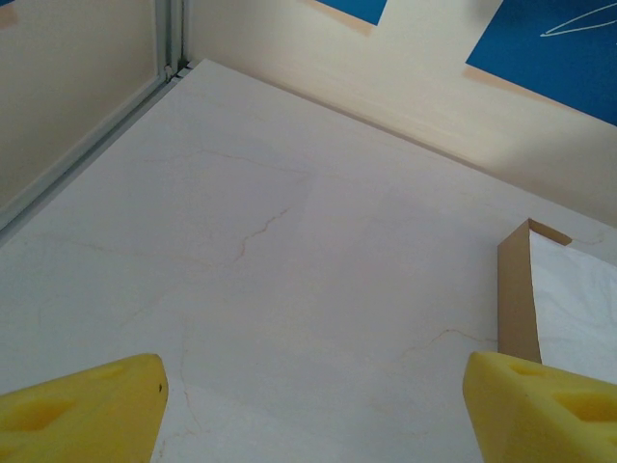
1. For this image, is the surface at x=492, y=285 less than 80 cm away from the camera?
Yep
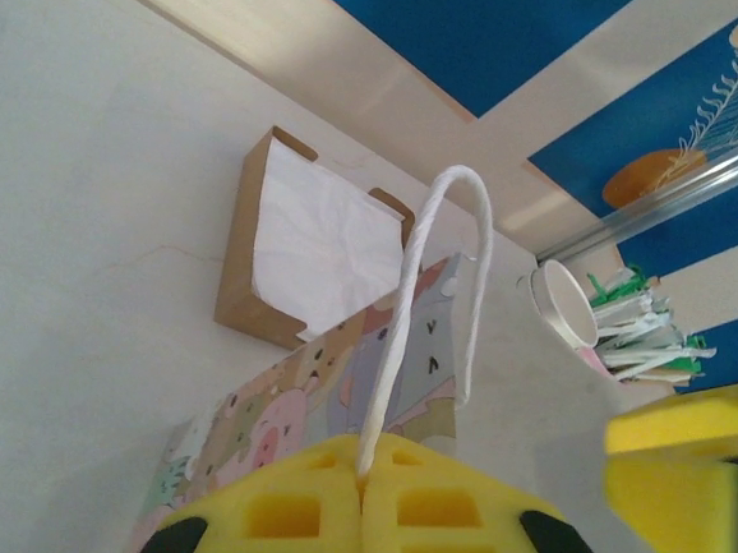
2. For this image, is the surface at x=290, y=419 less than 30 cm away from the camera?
Yep
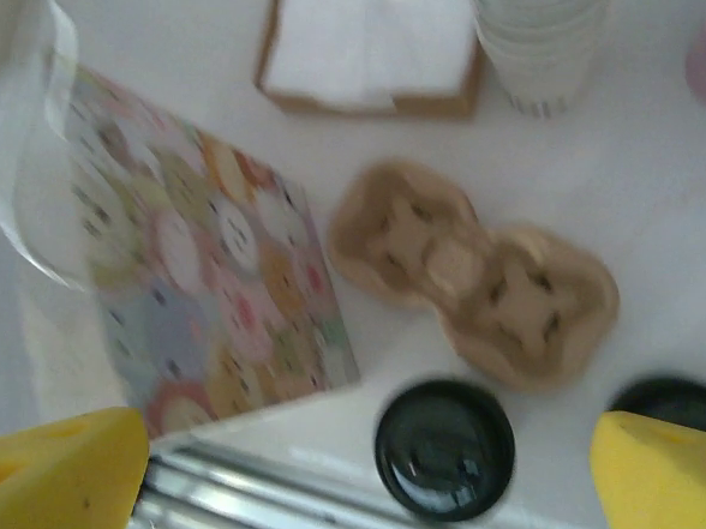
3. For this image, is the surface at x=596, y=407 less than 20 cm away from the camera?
Nope
